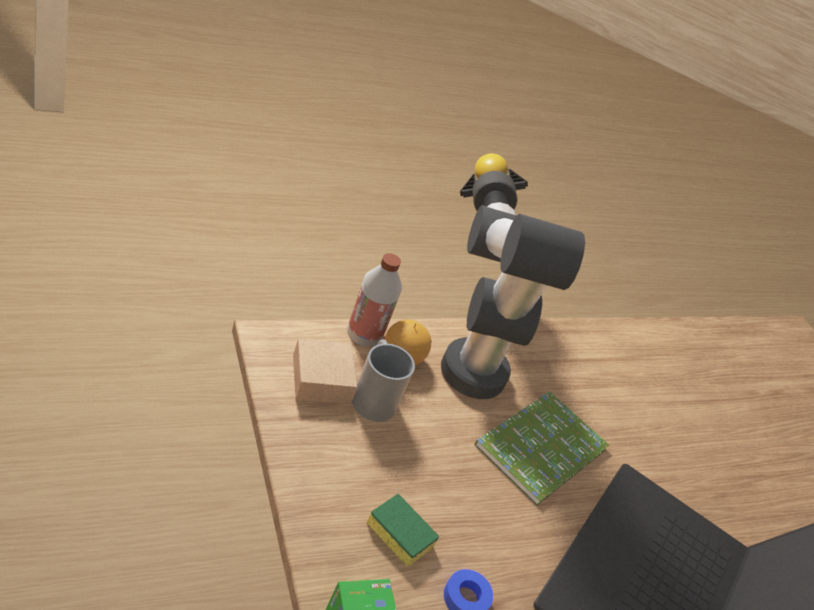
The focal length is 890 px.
How long is the sponge @ column 402, row 529 please?
(A) 0.1 feet
(B) 0.3 feet
Answer: B
How long does the mug measure from end to end?
(A) 0.4 feet
(B) 0.7 feet
(C) 1.1 feet
Answer: A
distance camera the sponge @ column 402, row 529
(A) 5.8 feet
(B) 4.0 feet
Answer: B
open gripper how much for the sponge @ column 402, row 529?
Answer: 0.2 feet
open gripper how much for the bottle?
(A) 0.4 feet
(B) 0.2 feet
Answer: B
The box @ column 324, row 372 less wide than 0.5 feet?
(A) No
(B) Yes
Answer: B
how wide would u say the mug is
(A) 0.3 feet
(B) 0.2 feet
Answer: B
